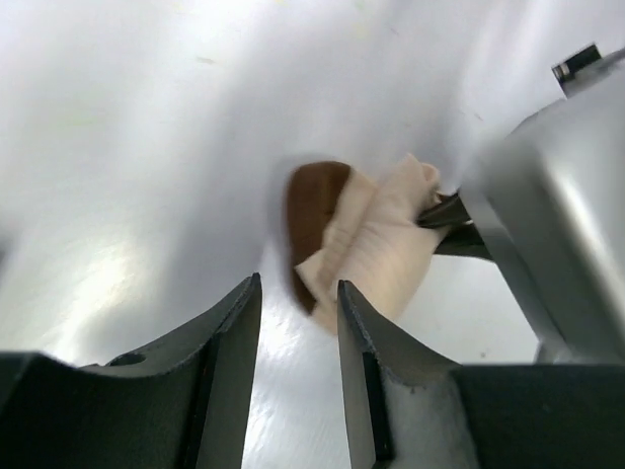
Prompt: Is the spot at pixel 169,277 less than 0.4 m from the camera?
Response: yes

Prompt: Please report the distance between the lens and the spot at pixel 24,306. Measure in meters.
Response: 0.190 m

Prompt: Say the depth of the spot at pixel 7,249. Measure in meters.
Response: 0.189 m

